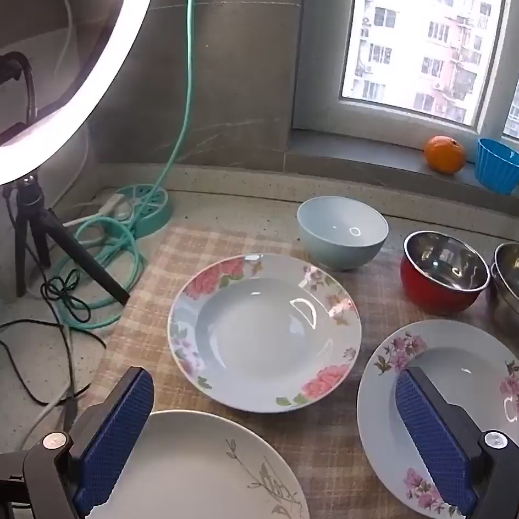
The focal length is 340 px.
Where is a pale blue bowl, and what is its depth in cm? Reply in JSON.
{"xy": [342, 233], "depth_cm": 41.7}
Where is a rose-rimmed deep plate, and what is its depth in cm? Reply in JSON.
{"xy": [264, 332], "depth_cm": 33.5}
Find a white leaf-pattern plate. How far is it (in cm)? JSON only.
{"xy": [193, 511], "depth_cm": 21.1}
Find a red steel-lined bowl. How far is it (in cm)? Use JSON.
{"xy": [443, 269], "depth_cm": 38.8}
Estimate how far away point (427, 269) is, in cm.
39.1
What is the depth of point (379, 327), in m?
0.34
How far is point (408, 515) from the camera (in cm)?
21.1
